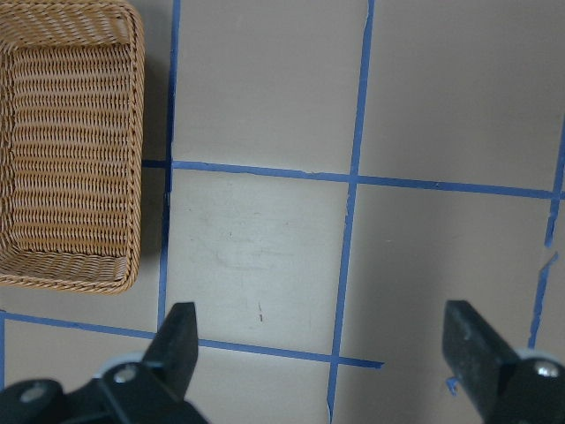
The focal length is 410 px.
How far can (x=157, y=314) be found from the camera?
1.834ft

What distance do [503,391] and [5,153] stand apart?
2.051 feet

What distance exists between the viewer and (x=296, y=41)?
0.498 metres

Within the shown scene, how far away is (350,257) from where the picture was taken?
1.709ft

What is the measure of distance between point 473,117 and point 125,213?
1.467 feet

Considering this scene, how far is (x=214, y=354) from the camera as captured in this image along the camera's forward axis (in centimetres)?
55.6

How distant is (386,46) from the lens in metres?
0.487

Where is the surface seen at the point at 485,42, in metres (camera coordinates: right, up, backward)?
(0.226, 0.194, -0.475)

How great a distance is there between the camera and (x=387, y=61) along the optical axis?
1.605ft

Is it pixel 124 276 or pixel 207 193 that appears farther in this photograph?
pixel 207 193

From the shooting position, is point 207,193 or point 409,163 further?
point 207,193

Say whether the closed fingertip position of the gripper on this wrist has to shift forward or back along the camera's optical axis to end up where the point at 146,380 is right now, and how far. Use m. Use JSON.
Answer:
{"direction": "back", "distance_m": 0.061}

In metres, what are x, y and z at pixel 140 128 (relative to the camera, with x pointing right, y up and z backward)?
(-0.168, 0.093, -0.466)

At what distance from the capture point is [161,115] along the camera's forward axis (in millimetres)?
527

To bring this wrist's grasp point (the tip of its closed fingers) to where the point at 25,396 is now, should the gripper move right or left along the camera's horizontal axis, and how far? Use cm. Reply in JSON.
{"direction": "left", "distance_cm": 7.0}

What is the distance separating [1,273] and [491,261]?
1.975ft

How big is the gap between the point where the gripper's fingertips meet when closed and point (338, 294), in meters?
0.379

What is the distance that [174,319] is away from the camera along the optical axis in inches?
5.07

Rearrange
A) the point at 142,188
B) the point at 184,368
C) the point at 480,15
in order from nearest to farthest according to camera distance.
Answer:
the point at 184,368, the point at 480,15, the point at 142,188

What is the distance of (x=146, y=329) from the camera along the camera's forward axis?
56.4 centimetres

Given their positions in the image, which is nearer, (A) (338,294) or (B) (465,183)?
(B) (465,183)

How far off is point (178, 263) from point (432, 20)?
17.02 inches

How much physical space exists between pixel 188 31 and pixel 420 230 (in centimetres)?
37.8

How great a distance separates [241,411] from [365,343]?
7.65 inches

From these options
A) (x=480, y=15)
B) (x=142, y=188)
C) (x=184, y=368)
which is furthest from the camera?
(x=142, y=188)

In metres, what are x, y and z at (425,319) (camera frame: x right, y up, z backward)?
(0.170, -0.137, -0.520)

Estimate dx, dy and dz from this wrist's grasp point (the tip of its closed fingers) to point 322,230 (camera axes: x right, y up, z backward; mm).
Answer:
(30, 13, -362)
